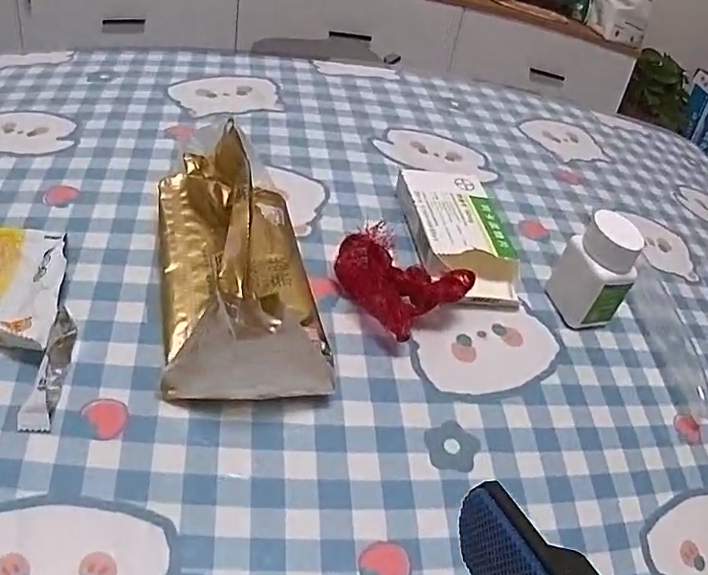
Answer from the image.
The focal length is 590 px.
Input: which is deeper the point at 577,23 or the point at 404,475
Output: The point at 577,23
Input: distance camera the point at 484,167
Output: About 49.0 centimetres
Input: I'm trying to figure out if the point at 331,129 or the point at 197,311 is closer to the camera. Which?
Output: The point at 197,311
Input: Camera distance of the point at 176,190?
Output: About 34.0 centimetres
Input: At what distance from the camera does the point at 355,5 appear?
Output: About 135.9 centimetres
